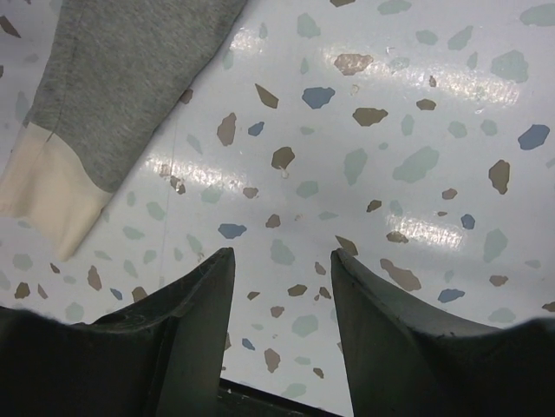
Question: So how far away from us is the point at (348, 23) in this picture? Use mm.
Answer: 188 millimeters.

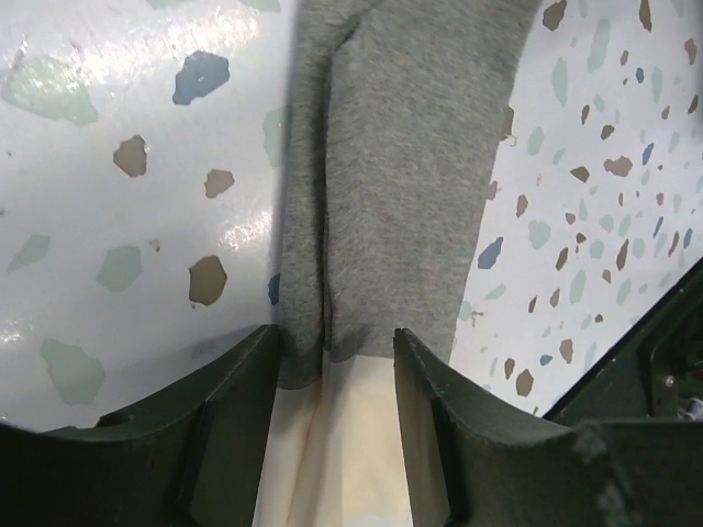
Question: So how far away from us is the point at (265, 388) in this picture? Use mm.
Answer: 126 millimeters.

